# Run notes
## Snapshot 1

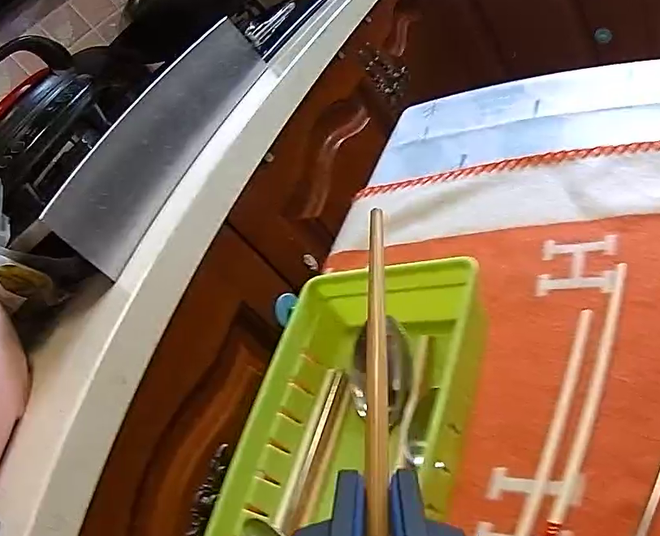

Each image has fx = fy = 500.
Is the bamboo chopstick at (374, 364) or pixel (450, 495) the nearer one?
The bamboo chopstick at (374, 364).

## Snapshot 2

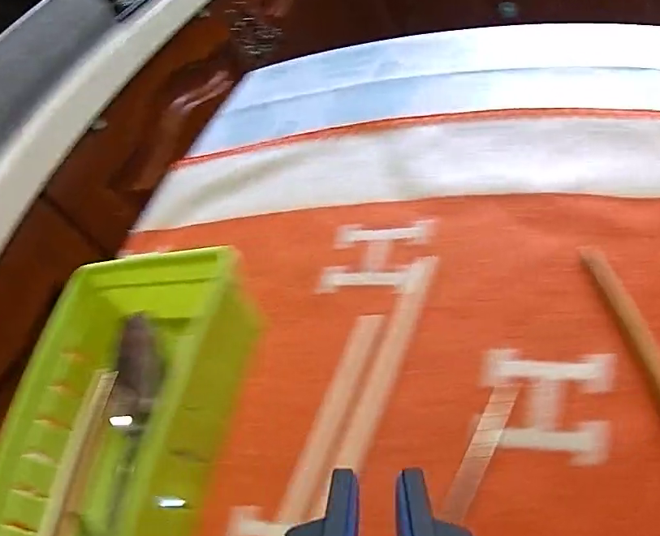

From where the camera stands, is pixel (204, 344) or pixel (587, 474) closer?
Pixel (587, 474).

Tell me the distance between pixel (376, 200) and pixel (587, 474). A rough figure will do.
17 centimetres.

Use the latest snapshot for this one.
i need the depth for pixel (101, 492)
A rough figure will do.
21 centimetres.

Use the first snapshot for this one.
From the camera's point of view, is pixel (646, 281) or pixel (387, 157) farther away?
Pixel (387, 157).

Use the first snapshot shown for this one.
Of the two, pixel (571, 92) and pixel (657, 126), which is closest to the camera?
Pixel (657, 126).

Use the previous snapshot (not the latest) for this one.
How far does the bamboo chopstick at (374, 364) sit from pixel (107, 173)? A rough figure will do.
36 centimetres.

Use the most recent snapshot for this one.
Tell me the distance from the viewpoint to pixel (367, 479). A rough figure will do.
17 centimetres.

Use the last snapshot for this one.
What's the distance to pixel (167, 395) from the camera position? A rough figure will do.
17 centimetres.

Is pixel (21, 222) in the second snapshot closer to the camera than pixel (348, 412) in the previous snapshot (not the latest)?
Nope.

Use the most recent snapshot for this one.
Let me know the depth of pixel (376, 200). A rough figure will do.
26 centimetres.

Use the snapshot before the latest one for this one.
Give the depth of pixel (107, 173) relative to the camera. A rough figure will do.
41 centimetres.

